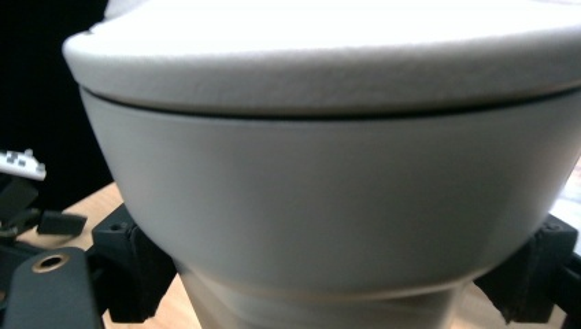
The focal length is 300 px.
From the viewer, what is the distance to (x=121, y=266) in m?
0.072

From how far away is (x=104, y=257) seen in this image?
72 mm

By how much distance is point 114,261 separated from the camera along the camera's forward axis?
0.072 meters

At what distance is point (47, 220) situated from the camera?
0.291 metres

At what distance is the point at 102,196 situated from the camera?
0.414 meters

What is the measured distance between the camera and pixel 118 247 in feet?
0.230
